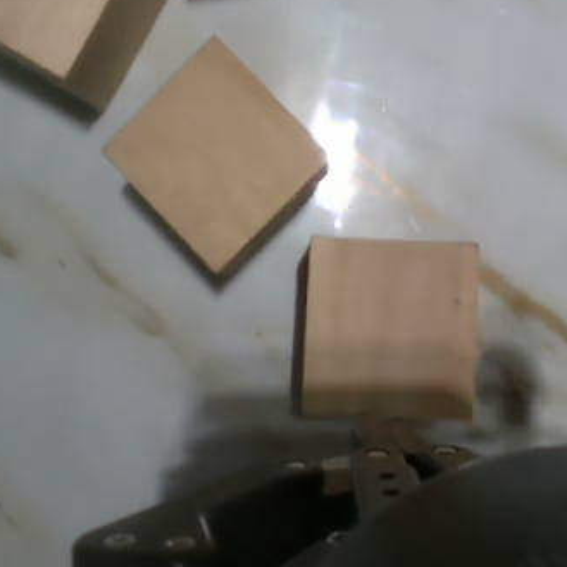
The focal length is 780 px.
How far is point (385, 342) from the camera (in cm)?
26.8
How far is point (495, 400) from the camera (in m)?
0.324
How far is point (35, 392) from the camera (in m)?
0.333
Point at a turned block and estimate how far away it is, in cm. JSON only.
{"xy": [388, 361], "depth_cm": 26.8}
